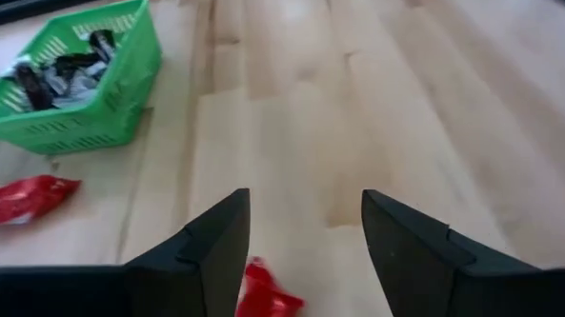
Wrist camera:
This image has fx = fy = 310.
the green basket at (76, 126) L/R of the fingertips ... left
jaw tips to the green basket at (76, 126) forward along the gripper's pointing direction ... 12.0 centimeters
